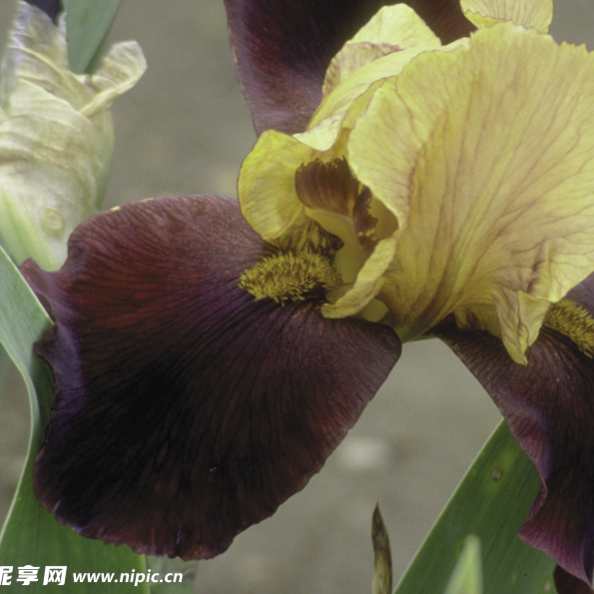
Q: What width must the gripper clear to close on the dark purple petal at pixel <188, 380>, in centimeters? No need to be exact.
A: 6 cm, roughly.
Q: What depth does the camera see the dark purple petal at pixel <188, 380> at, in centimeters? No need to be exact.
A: About 23 cm.
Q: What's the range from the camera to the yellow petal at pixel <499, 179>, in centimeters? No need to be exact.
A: 23 cm from the camera.
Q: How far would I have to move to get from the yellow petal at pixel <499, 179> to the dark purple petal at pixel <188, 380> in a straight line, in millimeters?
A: The distance is about 66 mm.
